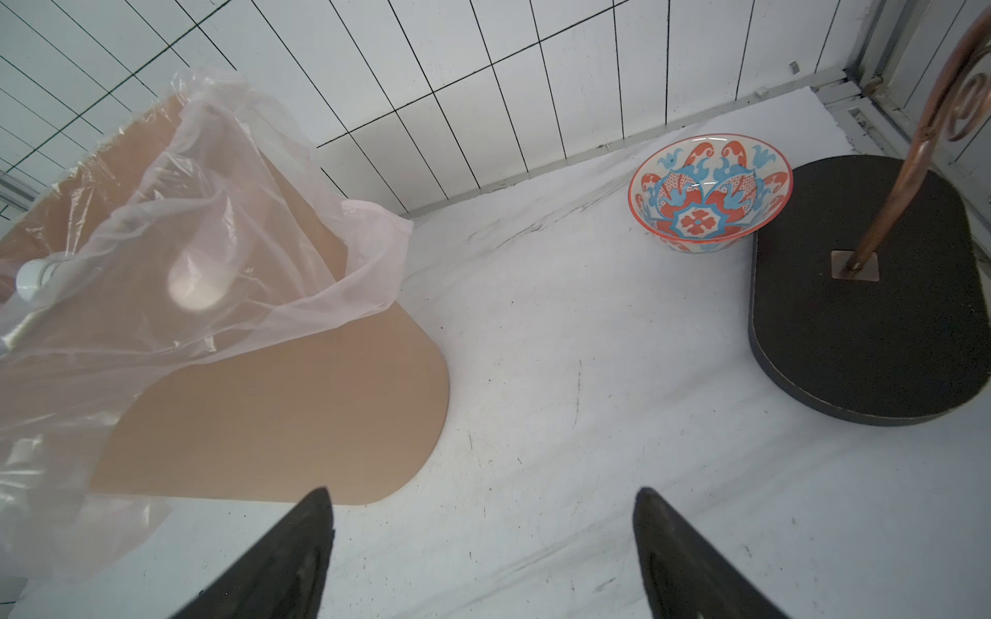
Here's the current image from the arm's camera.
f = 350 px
(1) The gripper should point straight at the small patterned bowl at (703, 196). How far must it move in each in-plane direction (mm)? A rough figure will do. Reply in plain English.
Solution: The alignment correction needed for the small patterned bowl in the gripper's own frame is 223 mm to the right and 25 mm up.
(2) What distance along the pointing axis separates the jaws from the small patterned bowl (mm)? A rough figure will do. Reply in plain English.
Solution: Along the tool axis, the small patterned bowl sits beyond the tool tip by 306 mm.
